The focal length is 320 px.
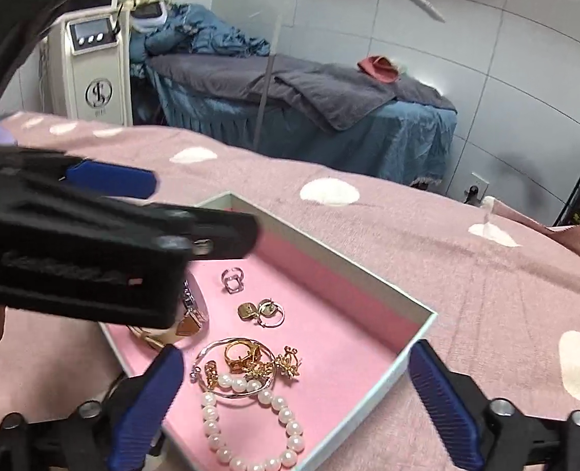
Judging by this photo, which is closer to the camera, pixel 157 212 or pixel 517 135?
pixel 157 212

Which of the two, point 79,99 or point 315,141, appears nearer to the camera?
point 315,141

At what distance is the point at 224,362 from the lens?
19.3cm

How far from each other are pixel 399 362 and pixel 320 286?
0.337 feet

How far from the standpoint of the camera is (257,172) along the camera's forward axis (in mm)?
400

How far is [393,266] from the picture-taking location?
0.27 meters

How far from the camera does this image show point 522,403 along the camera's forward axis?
0.15m

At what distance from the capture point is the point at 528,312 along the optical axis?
213 millimetres

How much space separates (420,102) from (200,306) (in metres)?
0.90

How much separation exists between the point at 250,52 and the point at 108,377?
5.798 ft

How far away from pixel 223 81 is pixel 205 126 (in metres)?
0.21

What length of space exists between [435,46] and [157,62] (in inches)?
55.70

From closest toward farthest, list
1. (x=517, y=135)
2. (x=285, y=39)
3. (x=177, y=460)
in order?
(x=177, y=460)
(x=517, y=135)
(x=285, y=39)

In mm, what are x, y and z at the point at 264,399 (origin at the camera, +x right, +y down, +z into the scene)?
(-16, 96, 167)

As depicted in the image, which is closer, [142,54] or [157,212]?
[157,212]

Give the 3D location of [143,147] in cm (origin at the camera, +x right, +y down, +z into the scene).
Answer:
(-22.9, -14.1, 44.2)

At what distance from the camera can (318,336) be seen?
0.691 feet

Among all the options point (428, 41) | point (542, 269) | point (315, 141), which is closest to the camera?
point (542, 269)

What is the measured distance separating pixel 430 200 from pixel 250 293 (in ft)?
0.86

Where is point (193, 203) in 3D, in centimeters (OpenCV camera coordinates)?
(-10.7, -3.6, 33.7)

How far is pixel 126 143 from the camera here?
1.475ft

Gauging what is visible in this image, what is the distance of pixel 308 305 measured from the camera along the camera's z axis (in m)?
0.23

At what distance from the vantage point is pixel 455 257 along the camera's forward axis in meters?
0.27
